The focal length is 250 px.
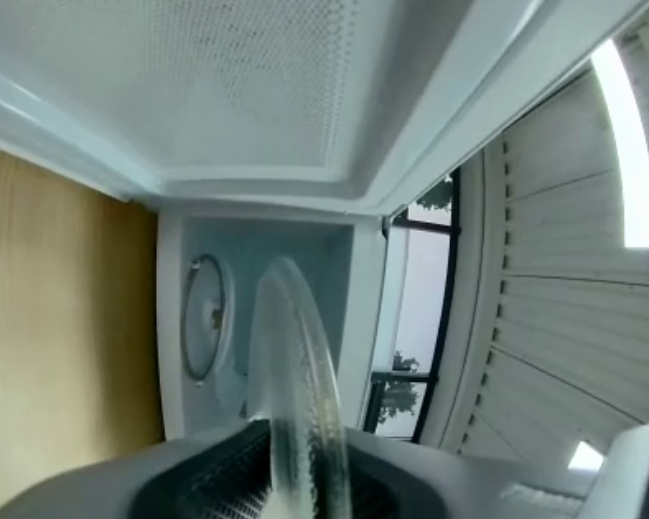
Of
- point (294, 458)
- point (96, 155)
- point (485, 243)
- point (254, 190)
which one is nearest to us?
point (294, 458)

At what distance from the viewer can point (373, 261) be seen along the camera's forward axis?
9.83 inches

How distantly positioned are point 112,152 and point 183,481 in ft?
0.588

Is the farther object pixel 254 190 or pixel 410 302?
pixel 410 302

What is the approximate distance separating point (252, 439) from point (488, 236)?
9.548 feet

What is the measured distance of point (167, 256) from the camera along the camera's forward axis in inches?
9.12

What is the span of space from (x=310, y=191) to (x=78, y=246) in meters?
0.194

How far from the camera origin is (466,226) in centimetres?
266.8

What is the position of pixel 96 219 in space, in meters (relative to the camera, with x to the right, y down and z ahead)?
(-0.192, -0.044, 0.161)

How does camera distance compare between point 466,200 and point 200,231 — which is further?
point 466,200

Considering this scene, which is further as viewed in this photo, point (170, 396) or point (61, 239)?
point (170, 396)

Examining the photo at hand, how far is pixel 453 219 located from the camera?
2739 millimetres

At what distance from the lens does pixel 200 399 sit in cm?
27.7

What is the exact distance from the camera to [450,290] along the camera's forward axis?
8.948 ft

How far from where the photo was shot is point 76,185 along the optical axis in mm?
136

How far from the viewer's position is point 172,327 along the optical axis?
0.759 feet

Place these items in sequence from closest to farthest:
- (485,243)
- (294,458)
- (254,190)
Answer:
(294,458) < (254,190) < (485,243)

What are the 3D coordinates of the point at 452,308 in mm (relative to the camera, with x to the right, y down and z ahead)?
(1437, 506, 2698)

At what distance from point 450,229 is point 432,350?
1.334m

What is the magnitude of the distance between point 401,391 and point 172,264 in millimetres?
3088

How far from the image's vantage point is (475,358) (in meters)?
2.331

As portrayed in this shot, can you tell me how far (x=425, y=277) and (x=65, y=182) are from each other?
9.484ft

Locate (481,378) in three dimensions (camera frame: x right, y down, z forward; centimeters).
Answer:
(170.7, 115.4, 231.2)
